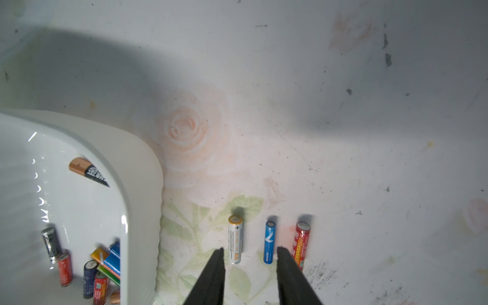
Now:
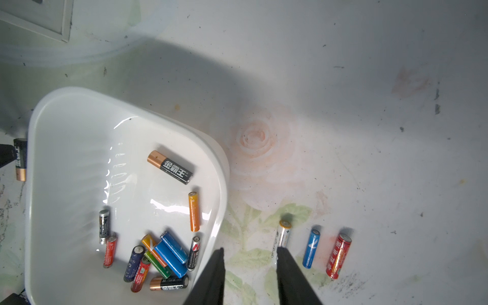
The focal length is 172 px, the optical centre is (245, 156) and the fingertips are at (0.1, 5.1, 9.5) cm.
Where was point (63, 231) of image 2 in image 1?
[5, 255]
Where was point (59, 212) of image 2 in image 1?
out of view
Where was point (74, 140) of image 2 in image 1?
out of view
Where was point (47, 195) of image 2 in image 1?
out of view
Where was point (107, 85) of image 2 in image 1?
[13, 92]
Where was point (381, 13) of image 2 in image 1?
out of view
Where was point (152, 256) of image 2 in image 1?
[106, 269]
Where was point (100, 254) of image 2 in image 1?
[55, 274]
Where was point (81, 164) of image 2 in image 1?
[3, 183]
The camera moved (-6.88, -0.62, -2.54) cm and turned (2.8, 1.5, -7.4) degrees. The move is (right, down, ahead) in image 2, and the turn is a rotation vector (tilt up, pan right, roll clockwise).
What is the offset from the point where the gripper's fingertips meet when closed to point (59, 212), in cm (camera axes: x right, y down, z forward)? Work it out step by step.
Same point in image 1: out of view, so can't triangulate
Estimated depth ≈ 17.5 cm
Right of the camera ≈ -19.0 cm
Down from the camera ≈ 5.4 cm
From the fingertips = (right, down, depth) - fingertips = (-19.0, 5.4, 17.5) - (0.1, 5.1, 9.5) = (-19.1, 0.3, 8.0) cm
Between the fingers? no
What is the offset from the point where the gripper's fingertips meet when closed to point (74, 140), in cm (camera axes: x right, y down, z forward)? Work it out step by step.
Same point in image 1: out of view, so can't triangulate
Estimated depth ≈ 16.2 cm
Right of the camera = (x - centre x) * depth / focal length = (74 - 245) * 16.2 / 172 = -16.1 cm
Down from the camera = (y - centre y) * depth / focal length = (140 - 156) * 16.2 / 172 = -1.5 cm
From the fingertips = (right, down, depth) - fingertips = (-16.1, -1.5, 16.2) - (0.1, 5.1, 9.5) = (-16.2, -6.6, 6.7) cm
Between the fingers? no
